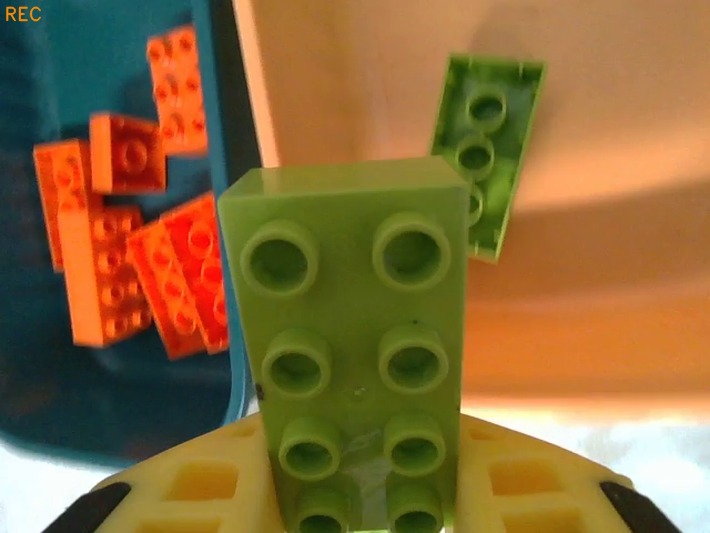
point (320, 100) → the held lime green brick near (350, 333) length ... 121 millimeters
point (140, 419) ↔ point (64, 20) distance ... 202 millimeters
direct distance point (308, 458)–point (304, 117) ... 113 millimeters
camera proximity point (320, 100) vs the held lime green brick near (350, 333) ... the held lime green brick near (350, 333)
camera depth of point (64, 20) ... 220 millimeters
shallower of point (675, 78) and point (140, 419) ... point (675, 78)
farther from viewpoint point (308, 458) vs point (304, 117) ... point (304, 117)
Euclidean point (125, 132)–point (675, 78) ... 215 millimeters
